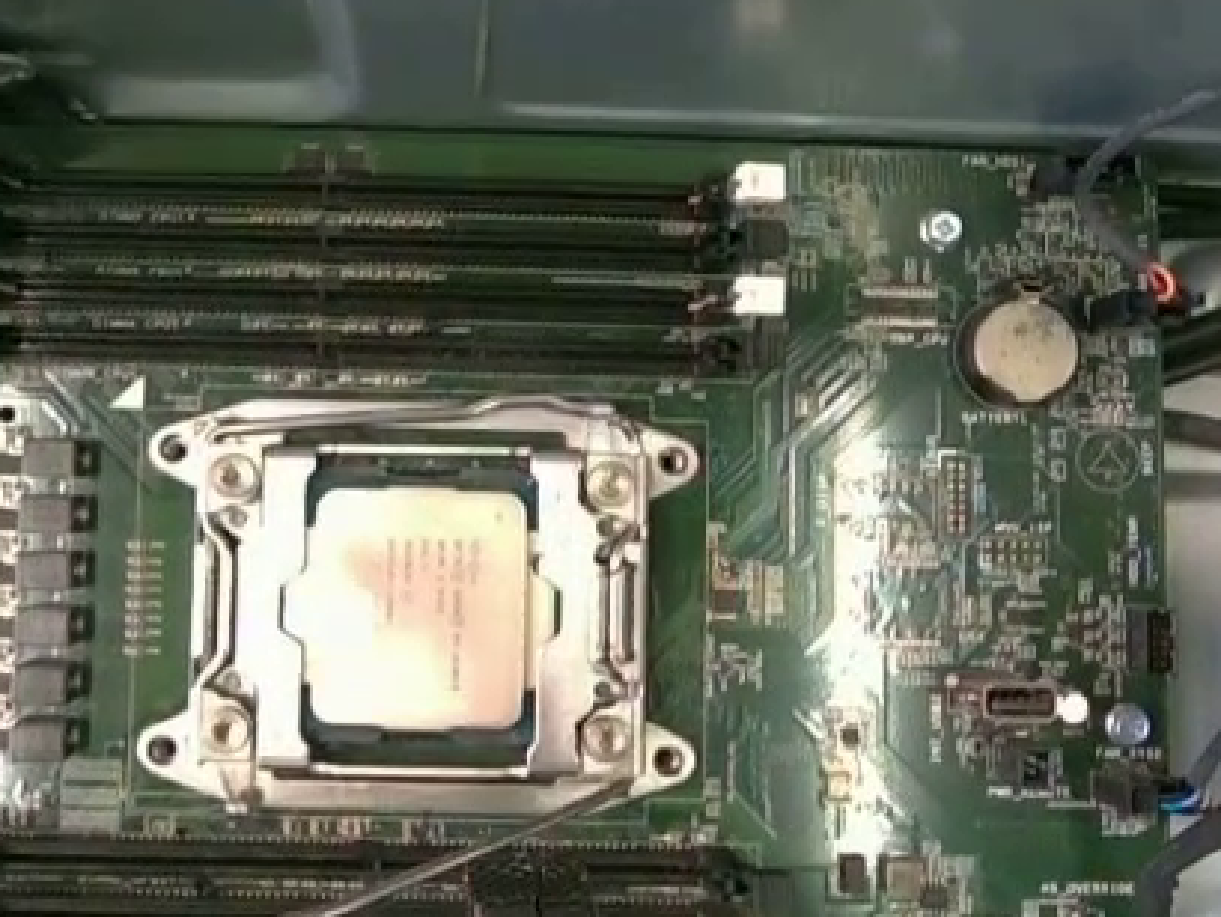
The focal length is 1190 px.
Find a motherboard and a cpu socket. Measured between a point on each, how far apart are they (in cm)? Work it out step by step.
Motherboard: at (174, 531), depth ≈ 22.1 cm
Cpu socket: at (418, 611), depth ≈ 21.3 cm
Gap across the image ≈ 4.8 cm
Depth gap = 22.1 - 21.3 = 0.8 cm
Distance = √(gap across the image² + depth gap²) = √(4.8² + 0.8²) = 4.9 cm
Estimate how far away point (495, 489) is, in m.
0.218
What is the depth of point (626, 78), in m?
0.207
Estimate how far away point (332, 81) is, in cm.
21.3
